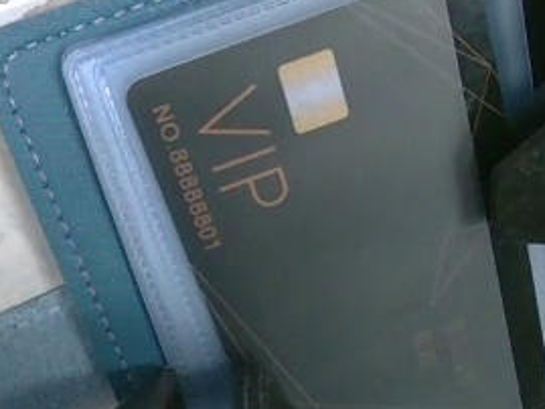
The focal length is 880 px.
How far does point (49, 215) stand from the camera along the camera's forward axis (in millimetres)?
133

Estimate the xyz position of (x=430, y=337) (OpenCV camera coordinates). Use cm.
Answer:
(2.8, 2.4, 15.7)

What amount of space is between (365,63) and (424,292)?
0.042 meters

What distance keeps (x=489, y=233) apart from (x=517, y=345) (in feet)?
0.080

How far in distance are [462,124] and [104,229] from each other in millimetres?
60

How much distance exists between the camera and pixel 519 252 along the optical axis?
157 mm

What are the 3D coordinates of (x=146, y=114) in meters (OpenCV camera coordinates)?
(-0.019, -0.013, 0.131)

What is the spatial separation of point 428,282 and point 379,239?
0.013m

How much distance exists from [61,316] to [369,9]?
0.068 m

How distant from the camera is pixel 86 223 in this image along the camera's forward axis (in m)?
0.134

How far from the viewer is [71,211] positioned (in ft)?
0.436

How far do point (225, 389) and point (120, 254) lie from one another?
0.031 meters

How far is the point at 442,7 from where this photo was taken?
139 millimetres

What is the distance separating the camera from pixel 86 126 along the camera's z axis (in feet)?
0.422

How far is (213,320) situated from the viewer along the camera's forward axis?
5.66 inches

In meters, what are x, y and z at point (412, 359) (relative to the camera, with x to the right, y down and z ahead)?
(0.025, 0.028, 0.157)

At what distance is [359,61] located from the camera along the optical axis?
0.138 metres

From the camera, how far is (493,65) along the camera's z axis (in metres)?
0.144
